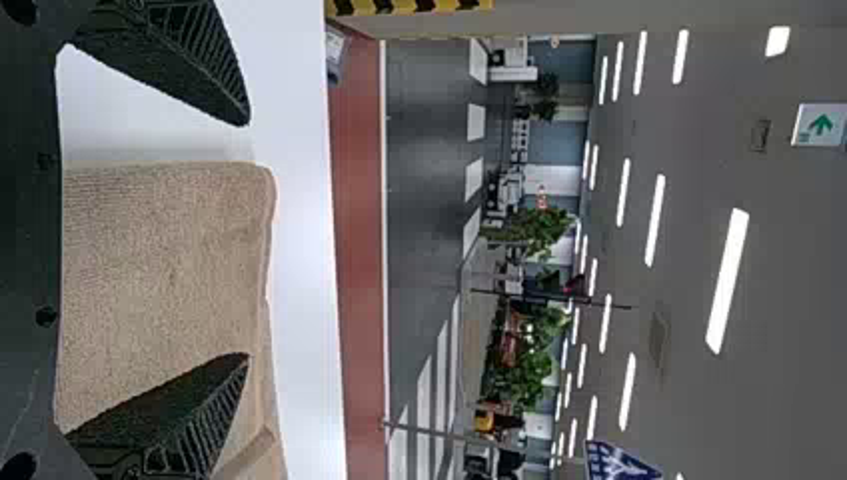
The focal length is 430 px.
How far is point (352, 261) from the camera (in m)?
2.850
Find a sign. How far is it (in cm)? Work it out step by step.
Position in the image: (822, 117)
Edge pixels: (819, 105), (819, 145)
Span in pixels = 145 − 105 = 40 px
Actual span ≈ 21.4 cm
Depth = focal length × actual span / span in pixels = 430 × 21.4 / 40 = 230.1 cm
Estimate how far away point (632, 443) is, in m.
6.018
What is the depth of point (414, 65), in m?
3.685
